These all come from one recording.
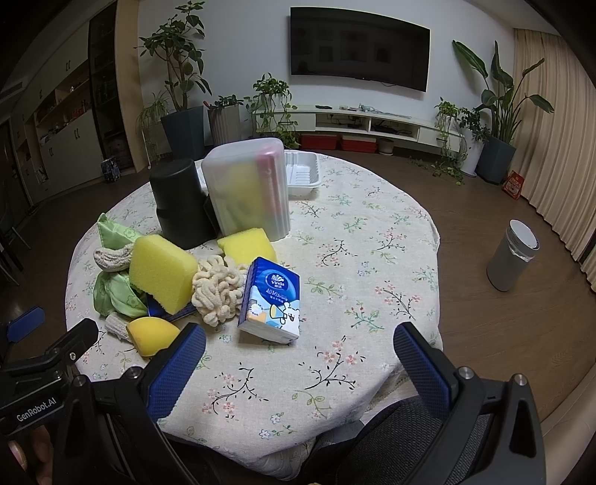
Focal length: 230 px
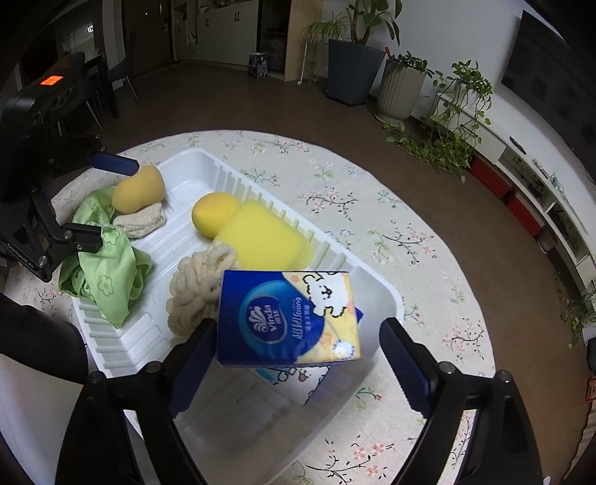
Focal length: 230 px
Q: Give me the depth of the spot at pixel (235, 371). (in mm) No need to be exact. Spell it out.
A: One hundred forty millimetres.
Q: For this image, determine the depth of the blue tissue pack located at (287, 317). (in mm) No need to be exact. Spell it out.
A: One hundred eleven millimetres.
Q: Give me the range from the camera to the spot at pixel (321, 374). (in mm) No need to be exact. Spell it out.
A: One hundred twenty millimetres.
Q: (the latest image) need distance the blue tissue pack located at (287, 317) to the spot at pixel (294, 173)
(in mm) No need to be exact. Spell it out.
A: One hundred eighty-six millimetres.
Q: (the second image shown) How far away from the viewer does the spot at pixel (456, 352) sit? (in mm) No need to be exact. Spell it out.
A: One hundred fifty-five millimetres.
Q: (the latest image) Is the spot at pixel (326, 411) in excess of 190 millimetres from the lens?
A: No.
